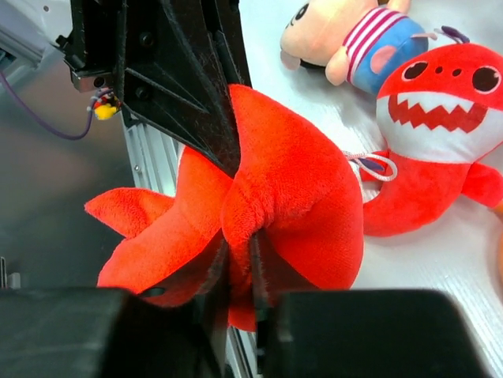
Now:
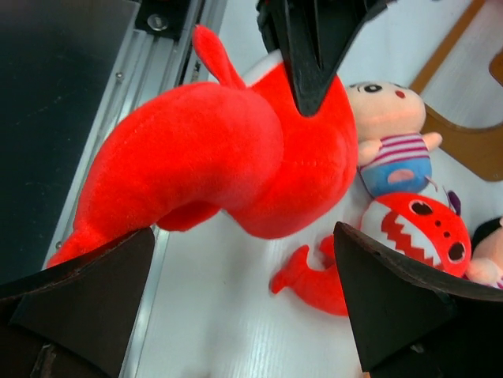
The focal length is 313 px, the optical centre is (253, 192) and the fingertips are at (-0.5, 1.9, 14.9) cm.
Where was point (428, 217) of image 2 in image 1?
[426, 73]
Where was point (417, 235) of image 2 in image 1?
[423, 98]
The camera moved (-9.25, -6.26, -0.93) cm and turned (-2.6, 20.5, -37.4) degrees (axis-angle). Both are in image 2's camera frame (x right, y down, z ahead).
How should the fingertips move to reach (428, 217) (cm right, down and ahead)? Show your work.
In image 1: (426, 73)
Lens distortion: small
Corrected for the turn = (426, 73) rotated by (2.6, -20.5, 37.4) degrees = (341, 156)
Disparity in x = 341 - 428 = -87 px
Pixels from centre = 341 - 253 = 88 px
Depth = (focal length · move right - pixels from centre · move ahead) / disparity = (313 · (-9.25) - 88 · (-0.93)) / (-87) = (-2895.25 - (-81.84)) / (-87) = -2813.41 / (-87) = 32.3 cm
Right of the camera ≈ 18.2 cm
Down from the camera ≈ 2.7 cm
From the fingertips = (right, down, depth) - fingertips = (18.2, 2.7, 32.3) - (-0.5, 1.9, 14.9) = (18.7, 0.8, 17.4) cm
Would closing now pinch that exact spot? no
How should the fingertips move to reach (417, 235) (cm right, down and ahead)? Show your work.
In image 1: (423, 98)
Lens distortion: small
Corrected for the turn = (423, 98) rotated by (2.6, -20.5, 37.4) degrees = (327, 172)
Disparity in x = 327 - 417 = -90 px
Pixels from centre = 327 - 253 = 74 px
Depth = (focal length · move right - pixels from centre · move ahead) / disparity = (313 · (-9.25) - 74 · (-0.93)) / (-90) = (-2895.25 - (-68.82)) / (-90) = -2826.43 / (-90) = 31.4 cm
Right of the camera ≈ 16.6 cm
Down from the camera ≈ 4.4 cm
From the fingertips = (right, down, depth) - fingertips = (16.6, 4.4, 31.4) - (-0.5, 1.9, 14.9) = (17.1, 2.5, 16.5) cm
Would closing now pinch that exact spot? no
